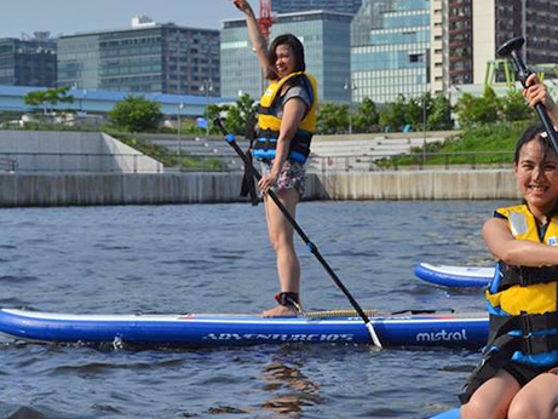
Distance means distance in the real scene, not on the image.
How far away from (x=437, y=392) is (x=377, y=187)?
43.8 metres

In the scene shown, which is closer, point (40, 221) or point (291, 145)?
point (291, 145)

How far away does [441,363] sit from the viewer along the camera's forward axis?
8.49 metres

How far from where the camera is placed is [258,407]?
722 cm

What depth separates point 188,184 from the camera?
48.4 metres

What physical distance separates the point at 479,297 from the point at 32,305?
482 cm

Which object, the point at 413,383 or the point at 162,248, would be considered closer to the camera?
the point at 413,383

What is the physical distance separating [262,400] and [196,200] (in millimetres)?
41150

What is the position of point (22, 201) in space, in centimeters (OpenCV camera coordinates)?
(-962, -29, 4391)

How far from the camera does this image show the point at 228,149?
7631 centimetres

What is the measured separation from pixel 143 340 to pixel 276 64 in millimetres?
2434

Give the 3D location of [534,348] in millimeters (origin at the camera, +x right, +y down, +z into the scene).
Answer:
(1152, 625, 5225)

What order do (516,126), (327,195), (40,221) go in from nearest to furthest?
(40,221) → (327,195) → (516,126)

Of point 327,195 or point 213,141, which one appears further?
point 213,141

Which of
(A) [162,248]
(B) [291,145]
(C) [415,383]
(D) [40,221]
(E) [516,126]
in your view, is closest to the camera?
(C) [415,383]

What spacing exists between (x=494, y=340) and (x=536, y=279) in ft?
1.17

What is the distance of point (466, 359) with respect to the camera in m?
8.67

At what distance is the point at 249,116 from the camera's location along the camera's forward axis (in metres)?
9.78

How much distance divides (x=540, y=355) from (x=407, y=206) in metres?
38.0

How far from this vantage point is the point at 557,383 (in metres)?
5.05

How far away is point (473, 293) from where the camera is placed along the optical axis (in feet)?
43.2

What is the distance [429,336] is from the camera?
29.4 feet

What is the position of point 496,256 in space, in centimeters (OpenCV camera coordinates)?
(100, 21, 531)
